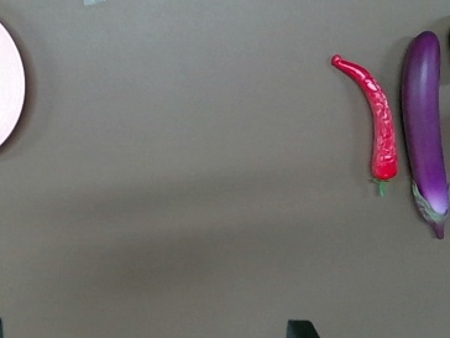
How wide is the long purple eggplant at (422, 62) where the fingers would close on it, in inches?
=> 1.5
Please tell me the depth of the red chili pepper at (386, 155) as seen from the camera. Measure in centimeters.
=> 56.1
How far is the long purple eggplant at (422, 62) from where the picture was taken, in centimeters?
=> 53.8
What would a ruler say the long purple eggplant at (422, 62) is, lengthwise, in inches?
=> 8.8
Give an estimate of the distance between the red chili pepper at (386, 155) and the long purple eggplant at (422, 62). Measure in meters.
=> 0.112
